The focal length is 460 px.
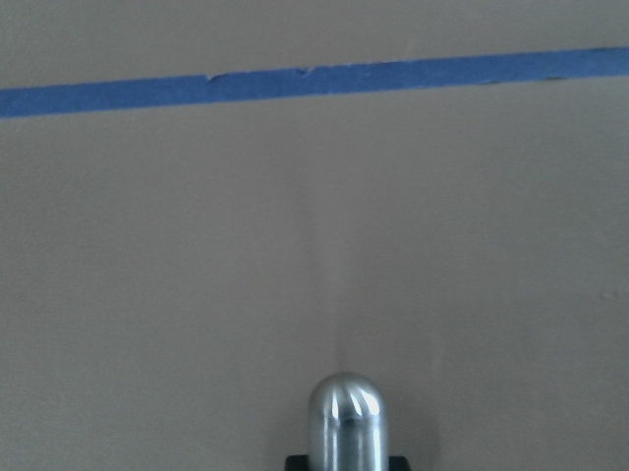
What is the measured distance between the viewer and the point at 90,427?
16.2 centimetres

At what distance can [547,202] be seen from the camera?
16.2 cm

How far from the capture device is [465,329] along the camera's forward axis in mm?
163

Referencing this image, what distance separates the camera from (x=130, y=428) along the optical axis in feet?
0.531

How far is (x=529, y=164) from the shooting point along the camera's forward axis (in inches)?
6.34

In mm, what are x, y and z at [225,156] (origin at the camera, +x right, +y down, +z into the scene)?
(-31, -28, 158)

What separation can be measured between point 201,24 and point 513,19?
0.107m

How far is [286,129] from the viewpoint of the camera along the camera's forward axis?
0.158 meters

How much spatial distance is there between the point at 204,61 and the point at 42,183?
70 mm

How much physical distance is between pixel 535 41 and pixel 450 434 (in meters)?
0.142

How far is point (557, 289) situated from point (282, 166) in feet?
0.353

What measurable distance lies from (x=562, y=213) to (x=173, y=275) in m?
0.139

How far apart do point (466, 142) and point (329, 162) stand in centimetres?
4.8

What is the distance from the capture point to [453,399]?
0.165 meters

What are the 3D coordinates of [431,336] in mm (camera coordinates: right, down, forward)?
(42, 35, 163)

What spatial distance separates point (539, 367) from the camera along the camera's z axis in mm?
165

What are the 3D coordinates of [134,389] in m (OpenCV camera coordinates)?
(-0.064, 0.053, 0.161)

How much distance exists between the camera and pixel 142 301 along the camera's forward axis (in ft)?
0.525
